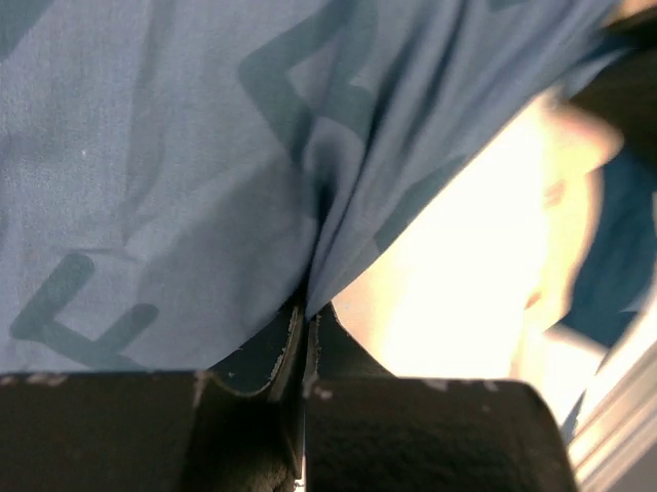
> Quick check: how far is pixel (x=146, y=274) from pixel (x=246, y=351) (centimetres)? Digits only.
7.8
> Compute the depth of pixel (x=445, y=250) in camera coordinates. (Unit: centimetres) Digits only.
17.4
> Can you tell how far pixel (x=146, y=274) is from the camera (centimetres)? Digits only.
14.7
> which of pixel (x=152, y=101) and pixel (x=323, y=416) does the camera see from farther away
pixel (x=152, y=101)
> Tell me which of pixel (x=246, y=351) and pixel (x=112, y=180) sits nearer to the lens.
pixel (x=246, y=351)
> please estimate depth for pixel (x=87, y=197)
(Unit: centimetres) Digits only.
13.4
